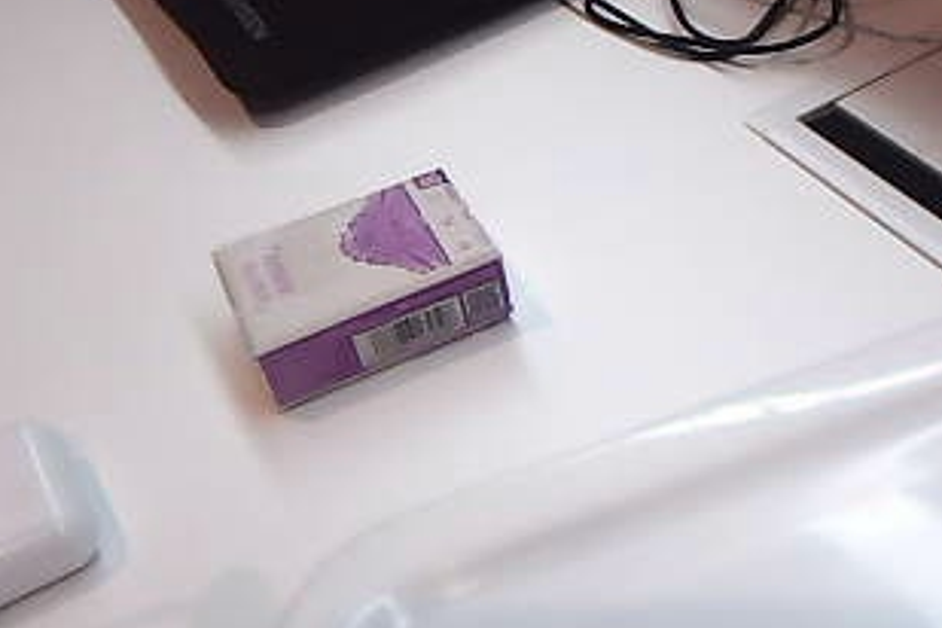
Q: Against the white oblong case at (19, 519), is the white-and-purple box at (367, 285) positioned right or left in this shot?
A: right
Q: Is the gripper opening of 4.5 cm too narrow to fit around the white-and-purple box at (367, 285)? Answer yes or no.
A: yes
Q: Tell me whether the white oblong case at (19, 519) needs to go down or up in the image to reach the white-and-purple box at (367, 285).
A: up
